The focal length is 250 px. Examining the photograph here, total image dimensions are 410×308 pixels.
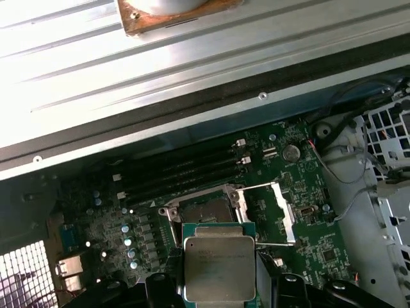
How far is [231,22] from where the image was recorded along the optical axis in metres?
0.327

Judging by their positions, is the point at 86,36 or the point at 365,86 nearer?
the point at 365,86

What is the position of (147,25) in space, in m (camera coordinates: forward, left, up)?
(0.319, 0.074, 0.167)

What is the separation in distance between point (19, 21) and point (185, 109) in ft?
1.063

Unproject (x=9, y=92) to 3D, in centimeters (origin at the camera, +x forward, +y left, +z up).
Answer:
(32.3, 25.2, 8.3)

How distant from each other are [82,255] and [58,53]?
252 mm

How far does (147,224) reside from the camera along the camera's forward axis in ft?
0.931

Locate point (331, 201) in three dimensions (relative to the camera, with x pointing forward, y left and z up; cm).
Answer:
(28.9, -14.5, -5.2)

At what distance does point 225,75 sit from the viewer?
32.2cm

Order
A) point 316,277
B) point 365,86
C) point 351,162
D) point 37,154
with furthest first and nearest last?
1. point 351,162
2. point 316,277
3. point 365,86
4. point 37,154

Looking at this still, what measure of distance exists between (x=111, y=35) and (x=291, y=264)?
35.7 cm

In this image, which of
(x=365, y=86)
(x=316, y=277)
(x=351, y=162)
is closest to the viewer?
(x=365, y=86)

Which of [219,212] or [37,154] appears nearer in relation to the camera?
[37,154]

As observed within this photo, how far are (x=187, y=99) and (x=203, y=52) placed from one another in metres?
0.204

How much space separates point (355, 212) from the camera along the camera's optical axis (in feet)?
0.996

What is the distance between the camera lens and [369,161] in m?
0.303

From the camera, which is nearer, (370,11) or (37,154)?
(37,154)

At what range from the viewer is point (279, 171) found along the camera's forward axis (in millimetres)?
294

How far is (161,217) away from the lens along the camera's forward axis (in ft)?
0.953

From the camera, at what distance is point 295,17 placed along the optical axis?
0.325 meters

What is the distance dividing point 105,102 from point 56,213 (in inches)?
5.64

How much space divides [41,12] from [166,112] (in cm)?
30.4

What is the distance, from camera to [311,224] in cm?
28.8
